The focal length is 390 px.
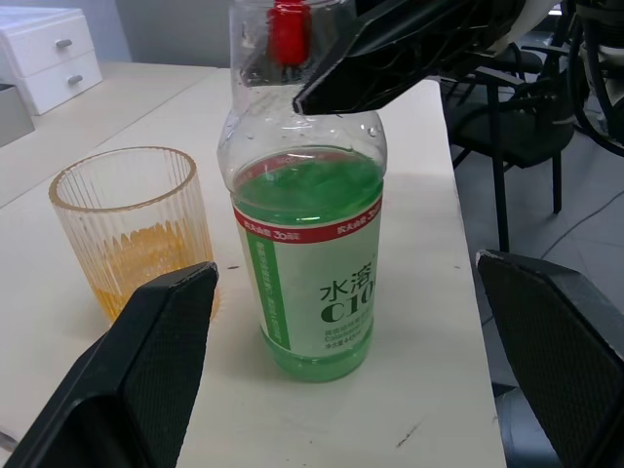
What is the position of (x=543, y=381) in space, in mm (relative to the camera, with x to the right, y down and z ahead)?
(45, 29, 74)

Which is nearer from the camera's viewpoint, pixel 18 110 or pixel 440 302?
pixel 440 302

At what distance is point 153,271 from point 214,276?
0.338ft

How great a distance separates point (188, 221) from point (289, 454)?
0.120m

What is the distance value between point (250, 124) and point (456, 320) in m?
0.172

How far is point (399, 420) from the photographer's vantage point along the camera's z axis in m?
0.185

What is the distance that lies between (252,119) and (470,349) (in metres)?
0.173

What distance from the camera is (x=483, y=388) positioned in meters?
0.197

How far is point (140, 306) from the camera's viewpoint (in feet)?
0.232

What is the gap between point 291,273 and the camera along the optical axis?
0.515ft

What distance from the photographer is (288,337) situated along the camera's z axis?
0.606ft

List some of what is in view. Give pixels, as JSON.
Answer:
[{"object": "ribbed glass", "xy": [132, 234]}]

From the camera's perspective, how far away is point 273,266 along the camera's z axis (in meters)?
0.158

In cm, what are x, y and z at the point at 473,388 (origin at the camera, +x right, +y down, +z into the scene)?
(8.4, 8.2, 19.7)

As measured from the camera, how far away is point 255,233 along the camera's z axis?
152mm

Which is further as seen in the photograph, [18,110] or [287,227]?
[18,110]

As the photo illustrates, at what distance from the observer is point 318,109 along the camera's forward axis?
0.391 feet

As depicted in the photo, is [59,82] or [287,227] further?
[59,82]
